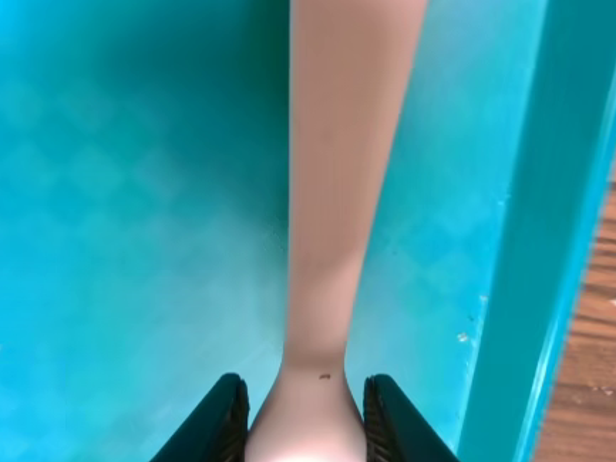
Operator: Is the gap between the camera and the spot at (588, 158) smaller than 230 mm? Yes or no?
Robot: yes
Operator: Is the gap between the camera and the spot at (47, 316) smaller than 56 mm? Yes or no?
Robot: no
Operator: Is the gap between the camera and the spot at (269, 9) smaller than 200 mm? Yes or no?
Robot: yes
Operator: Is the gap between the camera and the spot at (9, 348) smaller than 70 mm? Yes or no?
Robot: no
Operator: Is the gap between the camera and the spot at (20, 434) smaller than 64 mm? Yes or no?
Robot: no
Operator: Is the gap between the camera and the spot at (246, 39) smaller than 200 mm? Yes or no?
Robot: yes
